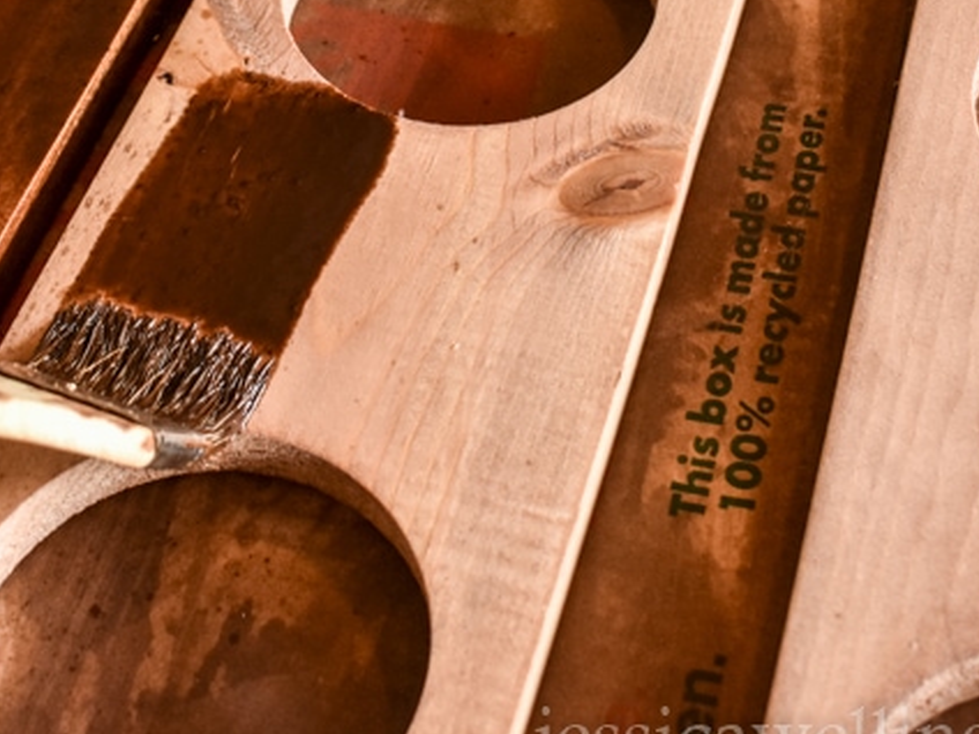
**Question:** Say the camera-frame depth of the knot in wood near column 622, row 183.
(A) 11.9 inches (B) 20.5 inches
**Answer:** B

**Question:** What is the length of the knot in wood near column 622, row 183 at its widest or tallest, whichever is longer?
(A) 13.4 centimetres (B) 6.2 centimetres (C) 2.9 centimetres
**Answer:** C

